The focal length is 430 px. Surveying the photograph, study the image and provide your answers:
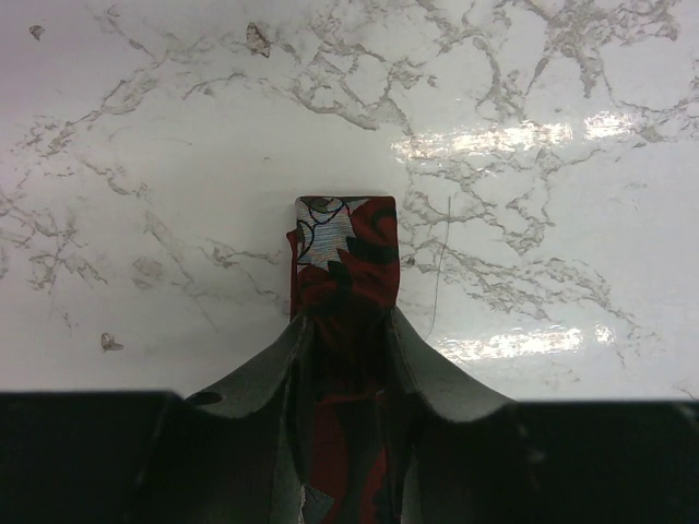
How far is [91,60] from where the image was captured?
6.16 inches

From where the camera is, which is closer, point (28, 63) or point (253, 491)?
point (253, 491)

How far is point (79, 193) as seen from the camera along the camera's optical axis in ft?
0.53

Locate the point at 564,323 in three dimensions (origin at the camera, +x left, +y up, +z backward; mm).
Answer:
(-78, -23, -160)

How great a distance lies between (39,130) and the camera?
0.523 feet

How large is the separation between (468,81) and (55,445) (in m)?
0.16

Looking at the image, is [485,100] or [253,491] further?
[485,100]

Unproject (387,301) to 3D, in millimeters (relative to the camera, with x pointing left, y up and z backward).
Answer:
(-10, -12, -134)

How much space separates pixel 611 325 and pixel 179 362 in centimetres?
16.5

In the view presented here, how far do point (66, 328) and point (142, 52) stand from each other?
10.9 cm

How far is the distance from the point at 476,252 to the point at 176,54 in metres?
0.13

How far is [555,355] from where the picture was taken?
0.16 meters

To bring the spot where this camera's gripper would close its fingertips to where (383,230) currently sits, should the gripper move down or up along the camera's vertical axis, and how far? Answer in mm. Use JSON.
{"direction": "up", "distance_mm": 29}

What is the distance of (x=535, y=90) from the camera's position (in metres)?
0.15

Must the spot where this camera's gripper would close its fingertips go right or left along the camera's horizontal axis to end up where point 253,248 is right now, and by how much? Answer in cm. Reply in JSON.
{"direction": "left", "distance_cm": 3.7}

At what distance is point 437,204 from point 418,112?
34mm

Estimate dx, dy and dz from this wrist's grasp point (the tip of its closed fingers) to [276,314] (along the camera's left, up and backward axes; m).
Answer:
(0.028, -0.001, -0.014)

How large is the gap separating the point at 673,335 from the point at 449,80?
126 millimetres

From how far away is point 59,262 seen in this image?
164 millimetres

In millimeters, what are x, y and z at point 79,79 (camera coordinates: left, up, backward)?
(103, 69, -157)

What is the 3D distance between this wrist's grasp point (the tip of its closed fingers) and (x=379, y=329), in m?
0.02

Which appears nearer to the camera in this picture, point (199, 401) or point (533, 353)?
point (199, 401)

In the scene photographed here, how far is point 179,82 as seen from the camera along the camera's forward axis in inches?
6.15

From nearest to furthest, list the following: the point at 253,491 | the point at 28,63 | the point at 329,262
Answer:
the point at 253,491
the point at 329,262
the point at 28,63

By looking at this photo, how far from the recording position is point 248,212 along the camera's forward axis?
0.16m

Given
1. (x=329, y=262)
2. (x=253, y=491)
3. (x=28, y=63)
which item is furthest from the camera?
(x=28, y=63)

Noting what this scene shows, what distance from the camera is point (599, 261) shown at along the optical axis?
157 millimetres
